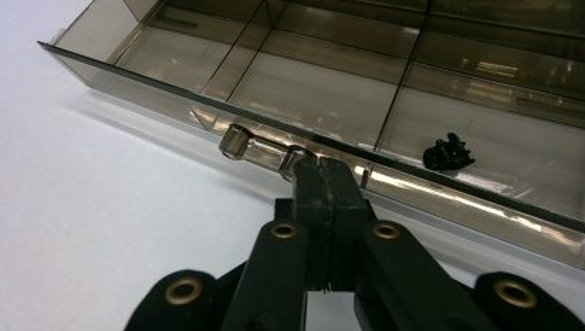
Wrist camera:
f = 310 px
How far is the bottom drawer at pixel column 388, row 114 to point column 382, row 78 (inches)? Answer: 0.7 in
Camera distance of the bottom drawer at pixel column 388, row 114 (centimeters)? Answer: 13.1 cm
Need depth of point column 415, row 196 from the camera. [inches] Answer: 4.0 in
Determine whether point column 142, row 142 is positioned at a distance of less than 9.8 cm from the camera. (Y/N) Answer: N
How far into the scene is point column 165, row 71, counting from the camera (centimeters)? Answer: 16.0 cm
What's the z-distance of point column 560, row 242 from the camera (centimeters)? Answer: 10.1 cm
